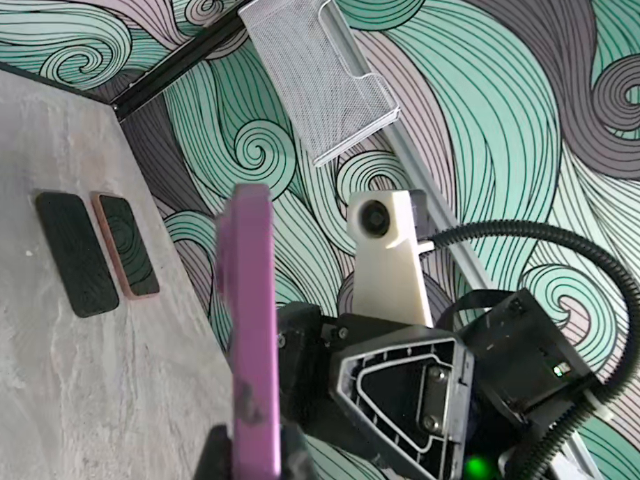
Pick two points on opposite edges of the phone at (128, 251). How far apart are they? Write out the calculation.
True size ≈ 14.5 cm
Opposite edges: (108, 195), (144, 296)
Size in the image = √((144 - 108)² + (296 - 195)²) = 107 px
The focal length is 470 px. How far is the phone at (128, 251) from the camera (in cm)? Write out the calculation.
Depth = focal length · true size / size in the image = 470 · 14.5 / 107 = 63.7 cm
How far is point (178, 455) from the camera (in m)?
0.559
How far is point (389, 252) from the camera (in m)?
0.278
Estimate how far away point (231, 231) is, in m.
0.086
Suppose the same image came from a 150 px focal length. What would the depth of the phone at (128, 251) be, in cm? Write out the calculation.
Depth = focal length · true size / size in the image = 150 · 14.5 / 107 = 20.3 cm
